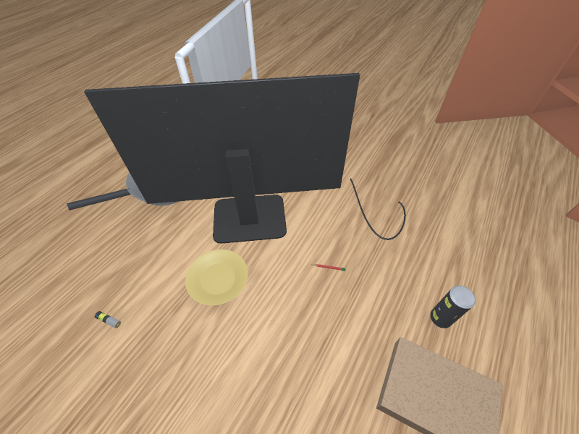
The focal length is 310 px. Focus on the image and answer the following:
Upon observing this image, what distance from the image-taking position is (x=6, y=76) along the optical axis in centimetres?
153.4

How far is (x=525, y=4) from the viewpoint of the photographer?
0.95m

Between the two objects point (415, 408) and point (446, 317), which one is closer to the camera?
point (415, 408)

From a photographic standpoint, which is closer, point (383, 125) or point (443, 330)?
point (443, 330)

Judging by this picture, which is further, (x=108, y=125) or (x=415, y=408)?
(x=108, y=125)

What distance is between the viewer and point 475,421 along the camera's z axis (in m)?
0.61

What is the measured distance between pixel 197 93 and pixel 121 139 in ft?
0.71

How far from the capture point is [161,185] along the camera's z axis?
827mm

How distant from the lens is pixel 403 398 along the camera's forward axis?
63.5 cm

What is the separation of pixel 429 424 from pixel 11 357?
0.93 metres

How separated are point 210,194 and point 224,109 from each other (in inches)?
10.82

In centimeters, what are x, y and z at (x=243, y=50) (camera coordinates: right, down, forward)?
(-16.8, -61.0, 115.1)

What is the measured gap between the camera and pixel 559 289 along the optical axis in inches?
32.60

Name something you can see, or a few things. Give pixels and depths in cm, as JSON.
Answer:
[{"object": "plate", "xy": [216, 277], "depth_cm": 85.4}, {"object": "monitor", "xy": [237, 129], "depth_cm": 71.3}, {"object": "can", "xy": [452, 307], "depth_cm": 68.4}, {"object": "battery", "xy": [107, 319], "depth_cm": 77.1}]

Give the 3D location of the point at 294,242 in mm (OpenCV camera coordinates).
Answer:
(14, 76, 926)

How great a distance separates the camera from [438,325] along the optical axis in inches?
30.08

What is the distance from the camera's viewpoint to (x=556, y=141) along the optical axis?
1.20m

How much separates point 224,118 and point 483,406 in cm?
79.6
